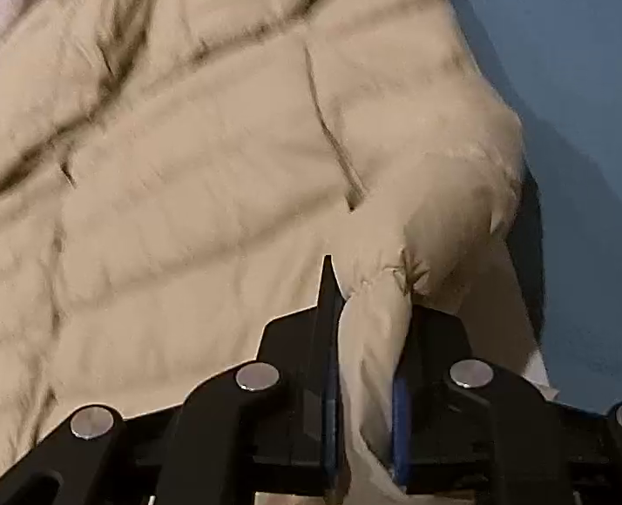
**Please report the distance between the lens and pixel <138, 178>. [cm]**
About 26.6 cm.

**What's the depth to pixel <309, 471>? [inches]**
2.8 in.

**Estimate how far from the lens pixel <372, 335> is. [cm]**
Approximately 9.1 cm.

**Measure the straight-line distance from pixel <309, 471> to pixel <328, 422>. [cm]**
Close to 0.9 cm.

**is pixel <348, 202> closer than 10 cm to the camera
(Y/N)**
N

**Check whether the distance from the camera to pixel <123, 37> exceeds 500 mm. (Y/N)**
N

